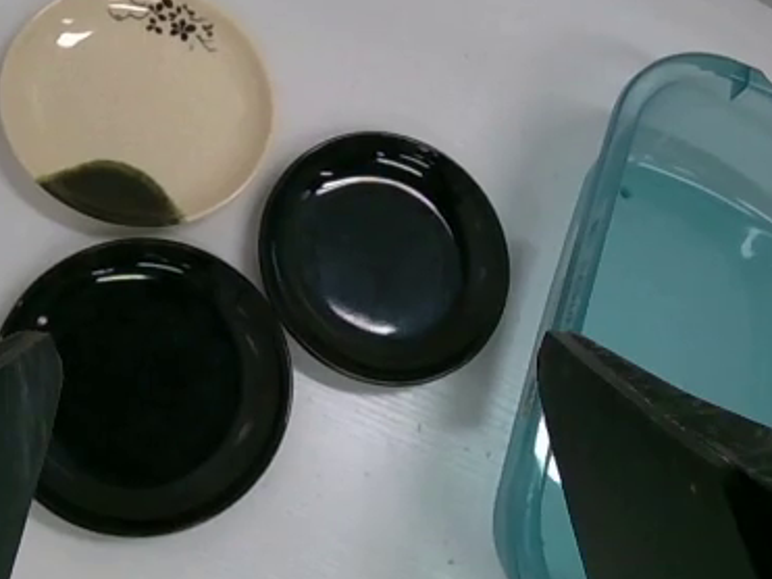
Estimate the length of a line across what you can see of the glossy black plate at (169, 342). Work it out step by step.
True size ~ 14.6 cm
Opposite edges: (123, 241), (185, 526)
Size in the image = sqrt((185 - 123)**2 + (526 - 241)**2) = 292 px
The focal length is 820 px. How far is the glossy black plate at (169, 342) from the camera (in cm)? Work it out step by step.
Distance = focal length * true size / size in the image = 820 * 14.6 / 292 = 41.0 cm
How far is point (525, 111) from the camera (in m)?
0.535
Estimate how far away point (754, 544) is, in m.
0.077
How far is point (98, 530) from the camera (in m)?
0.383
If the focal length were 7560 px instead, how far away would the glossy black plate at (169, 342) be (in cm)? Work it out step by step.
Distance = focal length * true size / size in the image = 7560 * 14.6 / 292 = 378.0 cm
